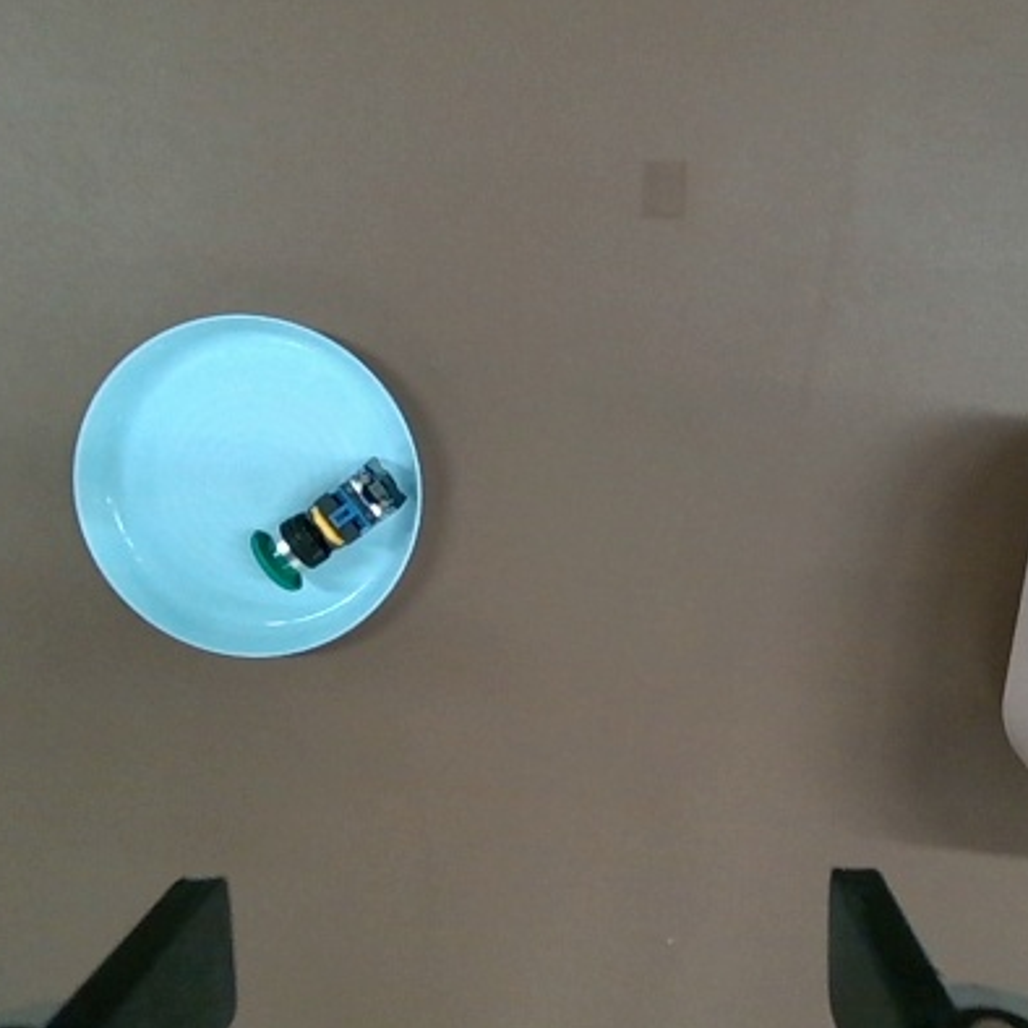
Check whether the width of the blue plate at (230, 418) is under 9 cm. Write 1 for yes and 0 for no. 0
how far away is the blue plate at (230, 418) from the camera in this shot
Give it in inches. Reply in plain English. Measured from the camera, the blue plate at (230, 418) is 21.5 in away.
